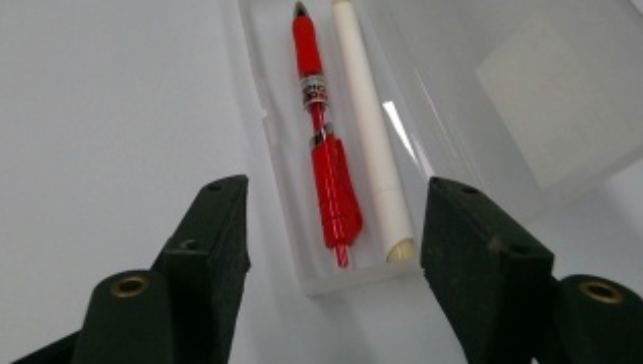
From the lens, the white cylindrical stick at pixel (367, 125) is about 194 millimeters away.
Along the viewing axis, the spot at pixel (149, 80) lies beyond the spot at pixel (123, 208) by 35 millimeters.
Looking through the camera, the spot at pixel (570, 182) is about 141 millimeters away.
Along the camera's viewing axis, the spot at pixel (538, 234) is 182 millimeters out.
The camera sees the red mechanical pencil at pixel (322, 141) at a depth of 189 millimeters.
Of the two, the spot at pixel (7, 127) and the spot at pixel (300, 257), the farther is the spot at pixel (7, 127).
